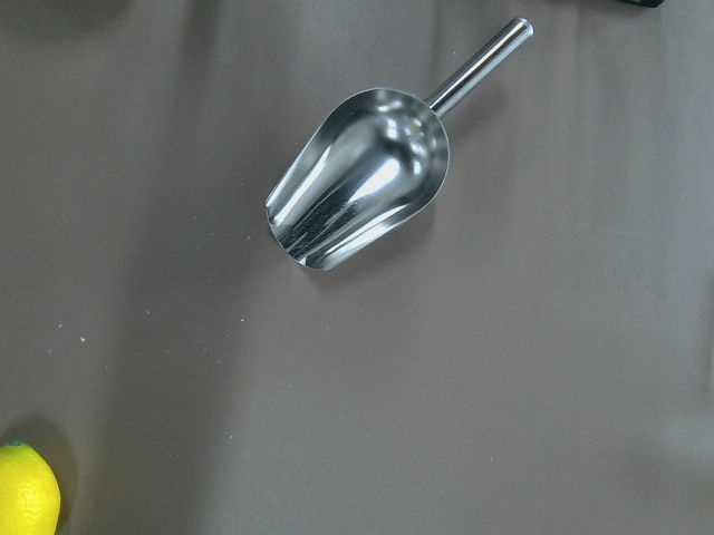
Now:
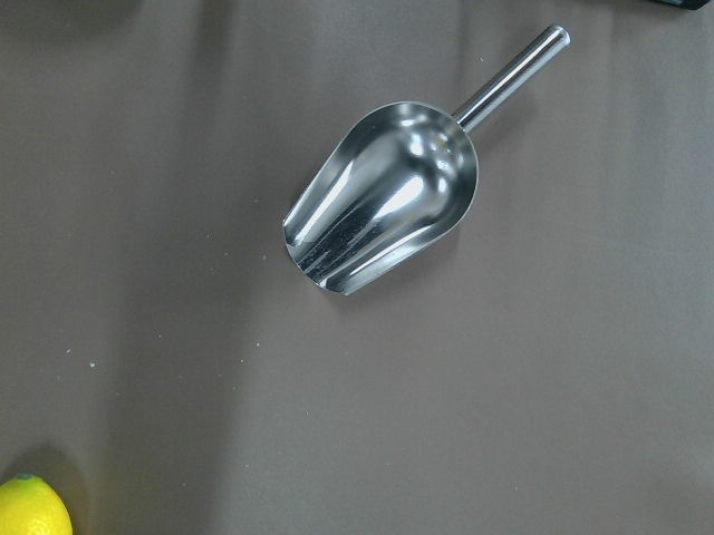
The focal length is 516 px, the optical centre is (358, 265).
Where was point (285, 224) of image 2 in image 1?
[267, 204]
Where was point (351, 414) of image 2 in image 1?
[331, 386]
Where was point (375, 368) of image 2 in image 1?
[354, 342]
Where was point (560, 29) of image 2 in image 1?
[524, 21]
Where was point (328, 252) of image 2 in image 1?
[308, 232]
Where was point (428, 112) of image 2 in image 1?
[403, 97]
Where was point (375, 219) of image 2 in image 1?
[353, 200]
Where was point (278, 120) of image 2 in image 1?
[262, 109]
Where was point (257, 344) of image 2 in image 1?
[241, 320]
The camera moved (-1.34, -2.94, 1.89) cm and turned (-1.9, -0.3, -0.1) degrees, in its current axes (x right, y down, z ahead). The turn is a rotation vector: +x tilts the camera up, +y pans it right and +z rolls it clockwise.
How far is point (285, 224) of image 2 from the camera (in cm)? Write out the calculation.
In image 1: (267, 204)
Lens distortion: small
Without the rotation = (267, 204) rotated by (1.9, 0.3, 0.1) degrees = (270, 186)
Disparity in y = 186 - 224 = -38 px
Pixels from centre = 186 - 265 = -79 px
Depth = (focal length · move down - pixels from centre · move ahead) / disparity = (516 · (-2.94) - (-79) · 1.89) / (-38) = (-1517.04 - (-149.31)) / (-38) = -1367.73 / (-38) = 36.0 cm
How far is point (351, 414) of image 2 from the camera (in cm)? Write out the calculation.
In image 1: (331, 386)
Lens distortion: small
Without the rotation = (331, 386) rotated by (1.9, 0.3, 0.1) degrees = (334, 368)
Disparity in y = 368 - 414 = -46 px
Pixels from centre = 368 - 265 = 103 px
Depth = (focal length · move down - pixels from centre · move ahead) / disparity = (516 · (-2.94) - 103 · 1.89) / (-46) = (-1517.04 - 194.67) / (-46) = -1711.71 / (-46) = 37.2 cm
